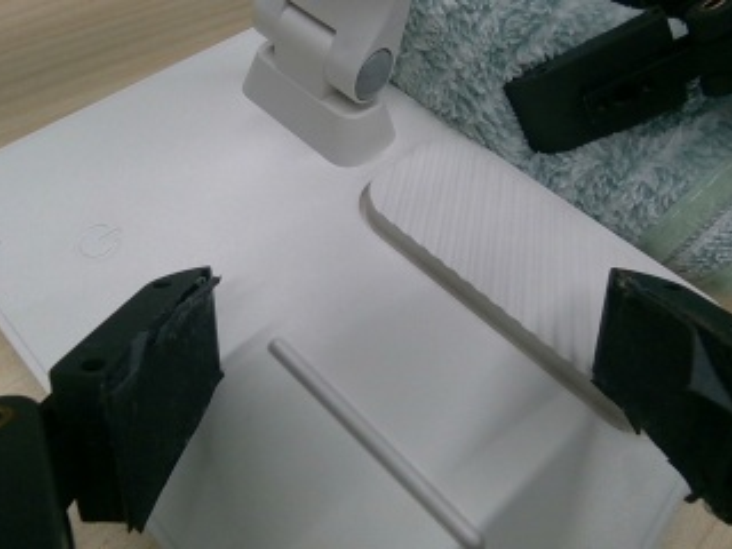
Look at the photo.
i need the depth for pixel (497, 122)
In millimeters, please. About 139 millimeters.
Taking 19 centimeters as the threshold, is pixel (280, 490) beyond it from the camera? No.
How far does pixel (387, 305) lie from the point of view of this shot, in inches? About 4.6 inches.
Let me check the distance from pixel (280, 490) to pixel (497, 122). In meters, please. About 0.109 meters.
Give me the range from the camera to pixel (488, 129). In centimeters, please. About 14.1 centimeters.
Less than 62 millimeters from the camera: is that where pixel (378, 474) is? No.
